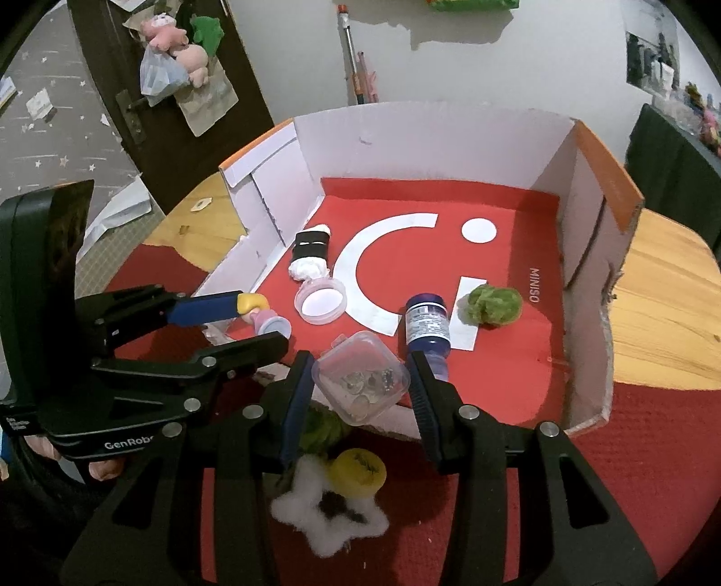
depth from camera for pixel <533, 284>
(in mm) The camera is 182 millimetres from pixel <533, 284>.
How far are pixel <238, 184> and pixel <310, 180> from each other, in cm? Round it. roughly 11 centimetres
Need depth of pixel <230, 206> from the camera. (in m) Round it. It's 0.39 metres away.
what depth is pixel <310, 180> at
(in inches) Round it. 12 inches, roughly.
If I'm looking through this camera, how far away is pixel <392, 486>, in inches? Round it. 5 inches, roughly.
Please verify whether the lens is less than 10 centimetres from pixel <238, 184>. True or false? false
